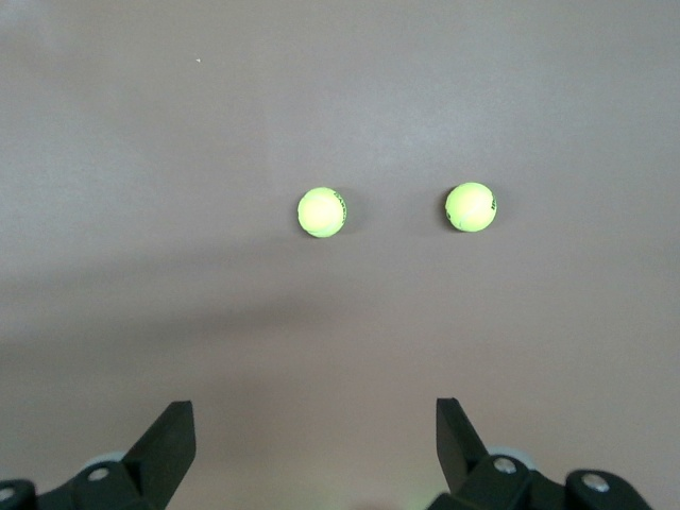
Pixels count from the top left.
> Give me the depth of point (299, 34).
Depth: 555 millimetres.
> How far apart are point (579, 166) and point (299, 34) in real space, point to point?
About 436 millimetres apart.
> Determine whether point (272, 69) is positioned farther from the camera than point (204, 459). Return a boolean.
false
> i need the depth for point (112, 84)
The depth is 570 millimetres.
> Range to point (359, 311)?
It's about 631 millimetres away.
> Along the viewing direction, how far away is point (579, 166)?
585 millimetres or so.
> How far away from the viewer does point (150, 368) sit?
Close to 651 millimetres.
